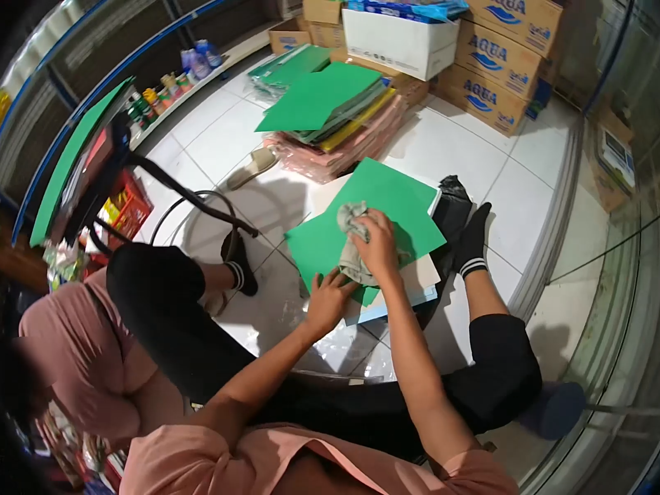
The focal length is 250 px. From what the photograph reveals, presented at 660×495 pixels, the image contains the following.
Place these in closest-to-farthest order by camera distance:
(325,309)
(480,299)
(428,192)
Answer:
(325,309), (480,299), (428,192)

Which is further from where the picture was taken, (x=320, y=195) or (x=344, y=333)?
(x=320, y=195)

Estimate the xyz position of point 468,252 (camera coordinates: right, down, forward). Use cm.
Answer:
(35.6, 1.7, 58.7)

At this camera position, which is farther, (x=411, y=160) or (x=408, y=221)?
(x=411, y=160)

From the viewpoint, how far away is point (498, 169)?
693mm

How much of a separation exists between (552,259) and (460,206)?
0.30 meters

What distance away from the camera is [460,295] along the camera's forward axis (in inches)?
22.42

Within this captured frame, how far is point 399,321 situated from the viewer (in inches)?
15.52

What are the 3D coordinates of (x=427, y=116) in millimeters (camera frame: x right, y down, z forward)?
(369, -505, 832)

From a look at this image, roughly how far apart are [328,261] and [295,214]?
0.912 feet

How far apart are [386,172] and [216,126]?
94.1 cm

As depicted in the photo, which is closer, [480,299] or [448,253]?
[480,299]

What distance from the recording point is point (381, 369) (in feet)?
1.88

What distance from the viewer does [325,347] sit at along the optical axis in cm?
62.7

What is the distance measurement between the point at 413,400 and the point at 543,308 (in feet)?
1.24

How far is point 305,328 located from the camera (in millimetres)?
430

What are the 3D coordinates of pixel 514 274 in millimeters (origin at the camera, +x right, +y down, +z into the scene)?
(527, 86, 585)

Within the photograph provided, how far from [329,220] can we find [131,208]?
93.9 centimetres

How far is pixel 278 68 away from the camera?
0.86 metres

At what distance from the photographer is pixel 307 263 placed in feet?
1.88

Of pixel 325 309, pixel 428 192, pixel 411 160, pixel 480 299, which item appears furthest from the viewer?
pixel 411 160

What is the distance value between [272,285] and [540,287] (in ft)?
2.30

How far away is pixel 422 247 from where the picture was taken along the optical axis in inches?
21.20
